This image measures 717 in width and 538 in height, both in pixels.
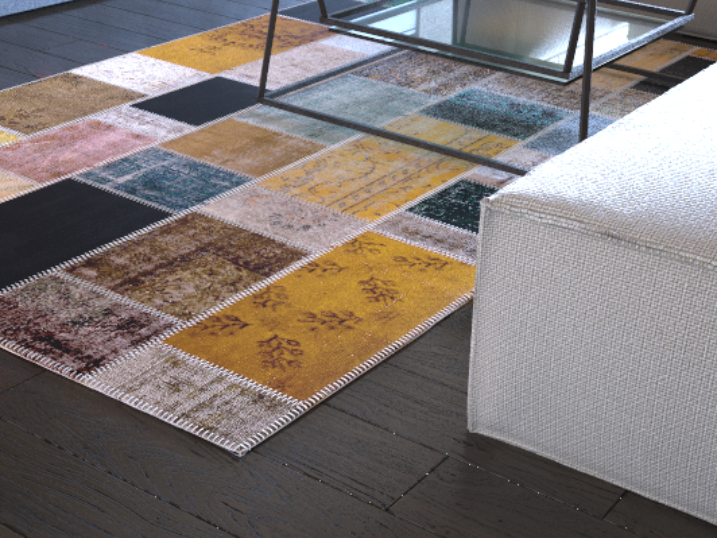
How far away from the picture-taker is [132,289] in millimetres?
1974

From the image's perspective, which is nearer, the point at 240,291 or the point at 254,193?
the point at 240,291

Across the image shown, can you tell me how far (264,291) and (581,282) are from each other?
0.68m

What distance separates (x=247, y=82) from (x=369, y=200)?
0.78m

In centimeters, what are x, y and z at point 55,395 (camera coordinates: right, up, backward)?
(-43, -18, -169)

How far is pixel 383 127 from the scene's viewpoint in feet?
8.94

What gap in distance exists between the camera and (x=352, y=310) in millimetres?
1928

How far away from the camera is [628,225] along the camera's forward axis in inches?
55.6

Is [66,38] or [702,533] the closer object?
[702,533]

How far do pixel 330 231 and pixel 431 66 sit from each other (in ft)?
3.58

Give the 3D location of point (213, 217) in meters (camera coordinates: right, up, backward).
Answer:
(-0.27, 0.09, -2.24)

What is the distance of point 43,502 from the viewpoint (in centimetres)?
147

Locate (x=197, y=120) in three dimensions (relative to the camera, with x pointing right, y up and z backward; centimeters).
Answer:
(-36, 33, -272)

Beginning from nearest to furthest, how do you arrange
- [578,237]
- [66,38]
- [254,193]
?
[578,237] → [254,193] → [66,38]

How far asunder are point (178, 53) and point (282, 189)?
96 cm

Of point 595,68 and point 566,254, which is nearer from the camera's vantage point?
point 566,254

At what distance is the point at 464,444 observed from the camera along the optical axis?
1609 mm

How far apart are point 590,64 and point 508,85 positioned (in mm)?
735

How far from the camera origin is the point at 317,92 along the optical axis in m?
2.94

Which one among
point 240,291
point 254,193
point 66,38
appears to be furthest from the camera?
point 66,38

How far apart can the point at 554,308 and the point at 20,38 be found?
2252 millimetres

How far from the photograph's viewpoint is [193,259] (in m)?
2.08

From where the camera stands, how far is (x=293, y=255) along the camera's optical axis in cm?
211
